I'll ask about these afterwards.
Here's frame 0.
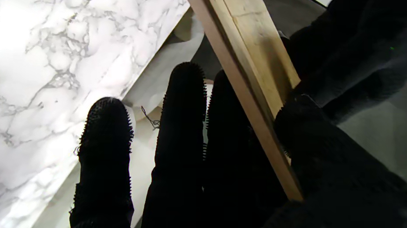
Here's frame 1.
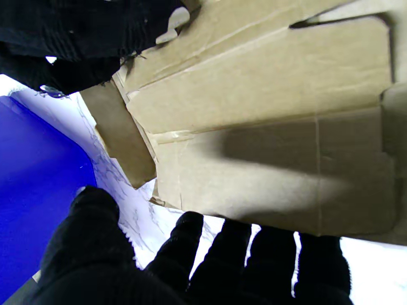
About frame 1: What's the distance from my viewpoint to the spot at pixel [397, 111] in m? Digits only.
0.076

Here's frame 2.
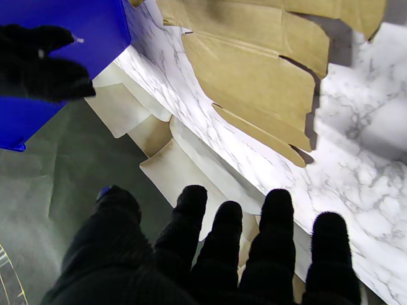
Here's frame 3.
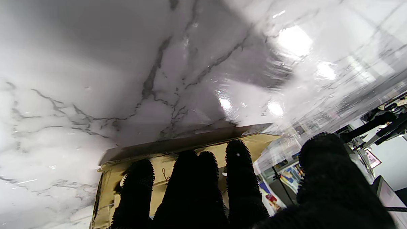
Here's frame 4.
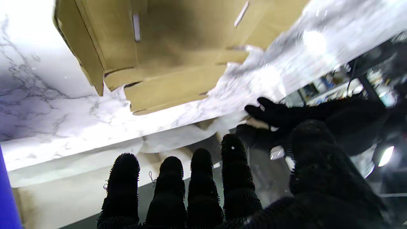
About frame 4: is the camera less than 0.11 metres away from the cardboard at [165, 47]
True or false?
false

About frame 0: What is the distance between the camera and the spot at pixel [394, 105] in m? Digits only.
0.963

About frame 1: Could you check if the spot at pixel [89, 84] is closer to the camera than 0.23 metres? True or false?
true

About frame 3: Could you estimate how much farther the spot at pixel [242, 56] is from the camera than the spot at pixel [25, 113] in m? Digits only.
0.026

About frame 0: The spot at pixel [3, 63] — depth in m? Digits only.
0.193

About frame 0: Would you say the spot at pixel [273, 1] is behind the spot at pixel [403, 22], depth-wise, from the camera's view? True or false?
true

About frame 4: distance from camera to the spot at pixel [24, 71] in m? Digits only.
0.139

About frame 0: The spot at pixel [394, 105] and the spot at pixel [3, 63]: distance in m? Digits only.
1.236

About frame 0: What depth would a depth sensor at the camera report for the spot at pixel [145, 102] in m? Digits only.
0.780

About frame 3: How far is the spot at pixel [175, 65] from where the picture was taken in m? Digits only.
0.079

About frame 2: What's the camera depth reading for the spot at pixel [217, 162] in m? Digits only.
0.715

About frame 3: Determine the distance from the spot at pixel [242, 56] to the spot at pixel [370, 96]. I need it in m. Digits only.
0.439

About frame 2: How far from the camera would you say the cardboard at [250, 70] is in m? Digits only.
0.204

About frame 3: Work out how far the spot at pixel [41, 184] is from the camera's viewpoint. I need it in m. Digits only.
0.113

